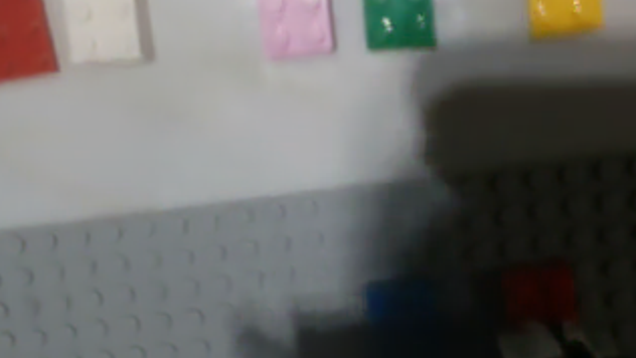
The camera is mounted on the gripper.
What is the distance between the camera and point (x=359, y=23)? Use centimetres.
Answer: about 20.8 cm
How far off is point (x=119, y=208) from whoever took this picture? Use centimetres.
Answer: about 22.4 cm
How far off is point (x=530, y=244) from whoever took this picture? Use centimetres.
Answer: about 21.3 cm
Tell me how far into the scene point (x=550, y=320) sits, measured from the camera. Use centimetres.
Answer: about 21.3 cm
Please tell me the depth of point (x=327, y=252) as seen from the camera. Use centimetres.
Answer: about 21.9 cm
What is the distance between the camera and point (x=407, y=65)? Use centimetres.
Answer: about 20.9 cm
Say how far point (x=210, y=11) is from point (x=359, y=23). Use centimetres.
Answer: about 3.5 cm
Is point (x=210, y=11) more than 12 cm from where the picture was taken?
Answer: yes
